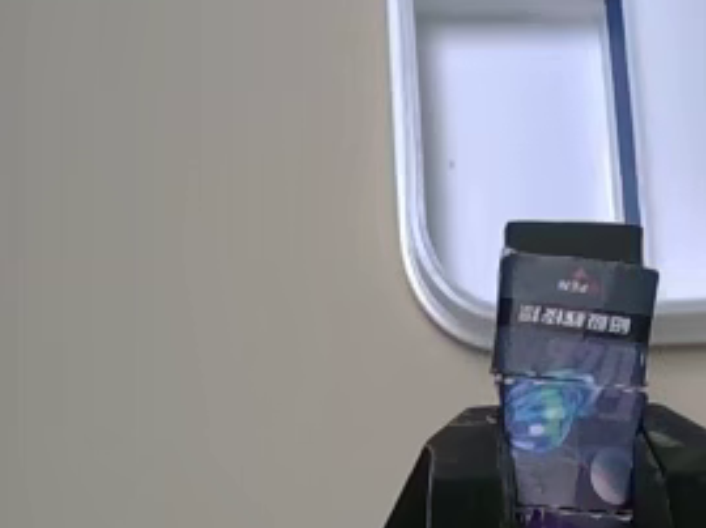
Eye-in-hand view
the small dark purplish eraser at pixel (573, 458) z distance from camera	10 cm
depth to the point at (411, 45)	18 cm
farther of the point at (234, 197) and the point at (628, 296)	The point at (234, 197)
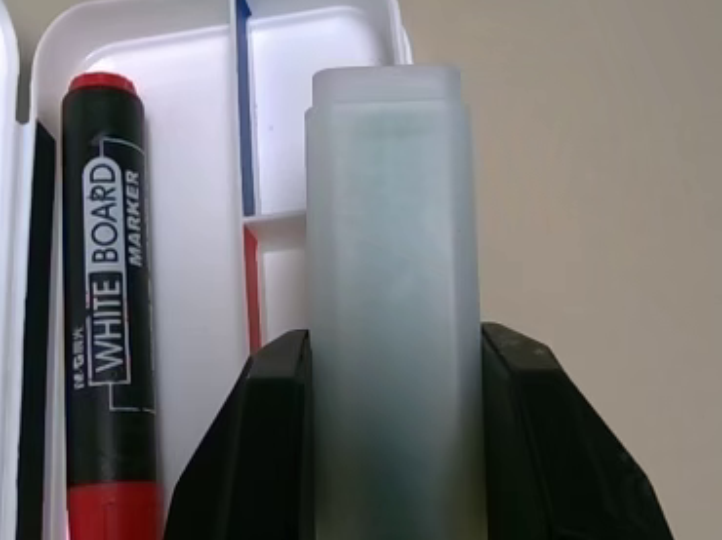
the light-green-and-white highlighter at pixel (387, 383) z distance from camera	10 cm
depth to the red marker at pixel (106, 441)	14 cm
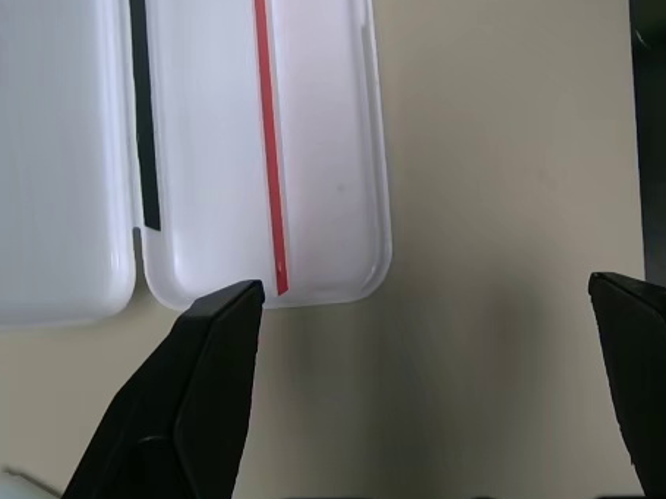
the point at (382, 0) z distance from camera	21 cm
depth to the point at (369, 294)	20 cm
